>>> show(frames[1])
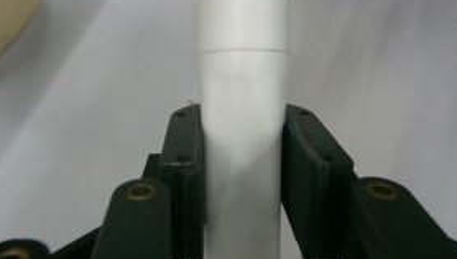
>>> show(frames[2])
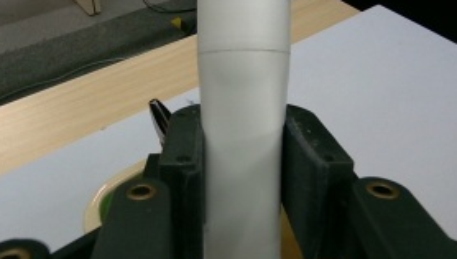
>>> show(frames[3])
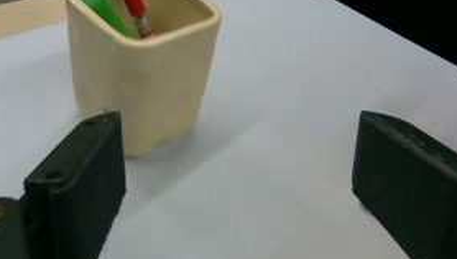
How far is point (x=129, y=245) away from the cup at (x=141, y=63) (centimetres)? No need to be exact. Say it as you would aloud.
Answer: Twelve centimetres.
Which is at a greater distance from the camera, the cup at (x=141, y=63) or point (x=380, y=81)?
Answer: Point (x=380, y=81).
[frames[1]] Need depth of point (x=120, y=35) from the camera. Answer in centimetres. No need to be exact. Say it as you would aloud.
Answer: Twenty-one centimetres.
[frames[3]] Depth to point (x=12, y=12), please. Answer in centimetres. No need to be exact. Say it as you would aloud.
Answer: Forty-one centimetres.
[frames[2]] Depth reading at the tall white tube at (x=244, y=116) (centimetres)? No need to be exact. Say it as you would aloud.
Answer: Nine centimetres.
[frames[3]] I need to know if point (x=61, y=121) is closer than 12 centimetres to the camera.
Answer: No.
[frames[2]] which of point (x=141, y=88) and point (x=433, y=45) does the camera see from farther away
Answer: Point (x=433, y=45).
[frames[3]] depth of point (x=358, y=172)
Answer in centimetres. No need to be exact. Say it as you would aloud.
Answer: Ten centimetres.
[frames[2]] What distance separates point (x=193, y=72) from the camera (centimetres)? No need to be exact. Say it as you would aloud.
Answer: Thirty-nine centimetres.
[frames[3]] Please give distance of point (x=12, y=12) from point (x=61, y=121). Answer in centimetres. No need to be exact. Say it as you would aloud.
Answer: Twenty-one centimetres.
